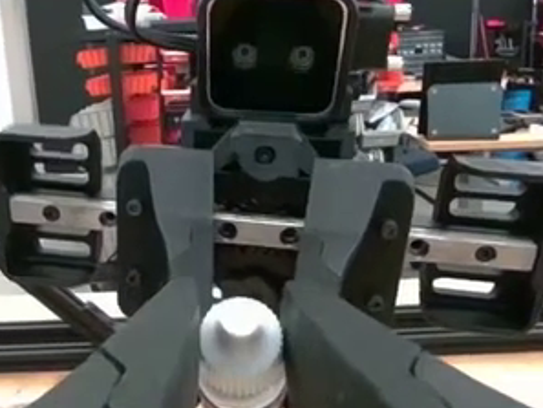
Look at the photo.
Measured from the camera, the spot at pixel (225,357) is 101 millimetres away.
From the lens, the spot at pixel (21,10) is about 4409 millimetres away.
The spot at pixel (494,308) has a depth from the camera of 204 millimetres.
Of the spot at pixel (481,253) and the spot at pixel (156,354), the one farther from the camera is the spot at pixel (481,253).
The actual distance between the spot at pixel (225,357) and the spot at pixel (399,262) is close to 85 millimetres.
In camera coordinates, the spot at pixel (399,262) has a depth of 174 millimetres.
Measured point to point, the spot at pixel (421,123) and the spot at pixel (481,253) are 2022 millimetres apart.
